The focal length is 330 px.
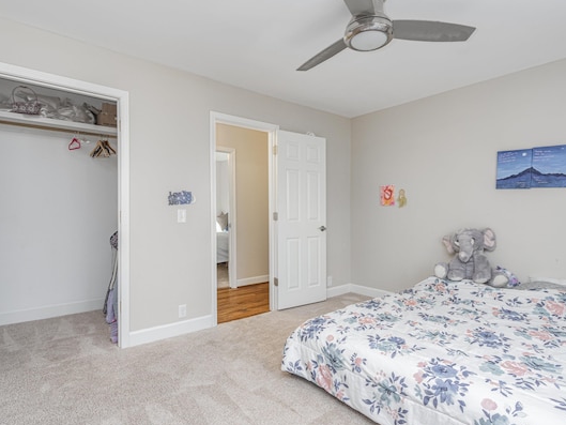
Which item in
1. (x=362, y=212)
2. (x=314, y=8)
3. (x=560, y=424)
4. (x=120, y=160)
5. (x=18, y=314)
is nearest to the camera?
(x=560, y=424)

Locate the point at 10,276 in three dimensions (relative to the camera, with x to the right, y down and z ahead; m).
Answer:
(-2.81, 0.66, 3.55)

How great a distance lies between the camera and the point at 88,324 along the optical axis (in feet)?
11.4

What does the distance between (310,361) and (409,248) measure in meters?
2.32

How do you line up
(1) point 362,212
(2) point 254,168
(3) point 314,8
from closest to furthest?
1. (3) point 314,8
2. (1) point 362,212
3. (2) point 254,168

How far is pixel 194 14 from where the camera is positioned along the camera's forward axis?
2247 mm

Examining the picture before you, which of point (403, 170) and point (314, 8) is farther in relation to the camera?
point (403, 170)

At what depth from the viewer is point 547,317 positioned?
230cm

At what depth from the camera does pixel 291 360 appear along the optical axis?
227cm

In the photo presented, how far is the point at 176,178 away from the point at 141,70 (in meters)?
0.99

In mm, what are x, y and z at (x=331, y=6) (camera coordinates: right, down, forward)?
(314, -1333, 2088)

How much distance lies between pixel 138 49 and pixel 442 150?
3.20 metres

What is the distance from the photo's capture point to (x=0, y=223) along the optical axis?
138 inches

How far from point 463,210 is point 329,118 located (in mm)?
2080

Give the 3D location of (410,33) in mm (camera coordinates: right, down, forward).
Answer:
(769, -1078, 1922)

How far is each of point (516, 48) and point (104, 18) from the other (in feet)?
10.4

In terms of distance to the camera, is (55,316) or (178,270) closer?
(178,270)

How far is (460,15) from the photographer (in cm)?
216

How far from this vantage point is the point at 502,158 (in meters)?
3.12

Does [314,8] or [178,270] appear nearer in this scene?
[314,8]

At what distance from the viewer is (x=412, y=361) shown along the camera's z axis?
1.69 meters

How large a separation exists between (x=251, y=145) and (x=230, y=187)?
778 millimetres

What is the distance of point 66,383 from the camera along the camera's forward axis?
7.56 ft
